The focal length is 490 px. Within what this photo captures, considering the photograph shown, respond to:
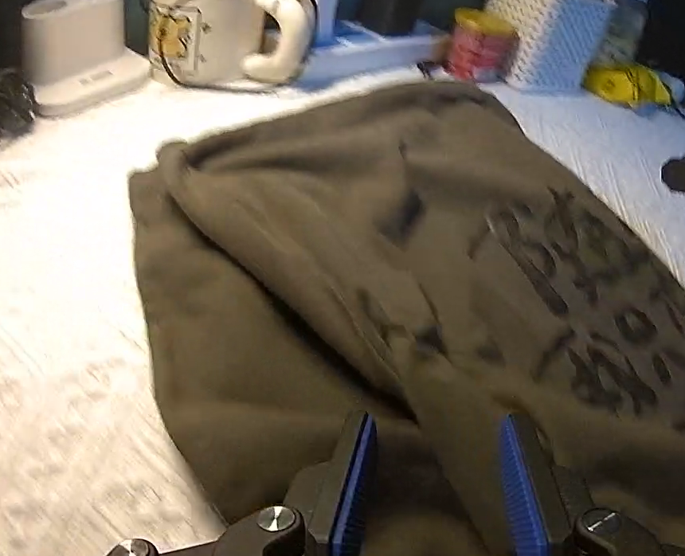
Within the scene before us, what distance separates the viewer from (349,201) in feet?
0.74

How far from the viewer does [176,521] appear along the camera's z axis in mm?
143

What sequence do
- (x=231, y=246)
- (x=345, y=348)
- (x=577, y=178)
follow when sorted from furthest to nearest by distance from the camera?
(x=577, y=178)
(x=231, y=246)
(x=345, y=348)

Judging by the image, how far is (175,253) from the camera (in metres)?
0.21

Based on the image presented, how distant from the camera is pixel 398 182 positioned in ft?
0.78

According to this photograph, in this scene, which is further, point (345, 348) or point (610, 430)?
point (345, 348)

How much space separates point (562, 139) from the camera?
377 millimetres

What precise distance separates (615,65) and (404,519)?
52.3 centimetres

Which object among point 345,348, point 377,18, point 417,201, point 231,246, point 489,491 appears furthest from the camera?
point 377,18

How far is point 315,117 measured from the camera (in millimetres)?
275

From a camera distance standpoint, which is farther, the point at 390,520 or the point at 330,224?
the point at 330,224

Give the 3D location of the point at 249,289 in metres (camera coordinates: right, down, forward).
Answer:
(-0.037, 0.004, 0.191)

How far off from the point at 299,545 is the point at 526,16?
1.558 ft

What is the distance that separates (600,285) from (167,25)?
348mm

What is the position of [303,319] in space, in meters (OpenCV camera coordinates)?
(-0.015, 0.015, 0.184)

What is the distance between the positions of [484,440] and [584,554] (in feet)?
0.24

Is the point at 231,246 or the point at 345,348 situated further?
the point at 231,246

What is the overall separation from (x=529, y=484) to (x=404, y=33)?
44.0 centimetres

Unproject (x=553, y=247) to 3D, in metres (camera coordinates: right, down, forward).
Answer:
(0.107, -0.017, 0.232)

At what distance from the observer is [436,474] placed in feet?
0.48

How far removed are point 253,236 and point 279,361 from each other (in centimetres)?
5.6

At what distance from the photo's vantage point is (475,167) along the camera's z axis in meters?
0.26

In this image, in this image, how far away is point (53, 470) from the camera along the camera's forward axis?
0.481 ft
